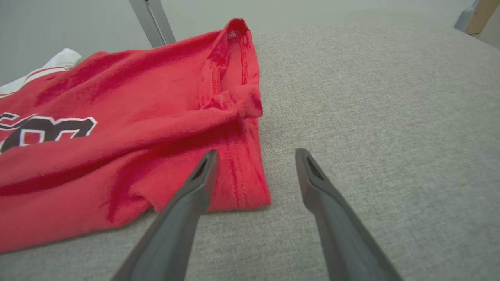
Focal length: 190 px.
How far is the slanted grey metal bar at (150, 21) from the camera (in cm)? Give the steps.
Real size ~ 7.6 cm
Endpoints: (141, 26), (165, 14)
Size in the image = sqrt((165 - 141)**2 + (26 - 14)**2) = 27 px
Distance from the camera = focal length * real size / size in the image = 190 * 7.6 / 27 = 53.5 cm
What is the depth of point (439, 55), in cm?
19.6
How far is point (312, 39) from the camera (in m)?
0.239
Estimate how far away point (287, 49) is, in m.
0.225
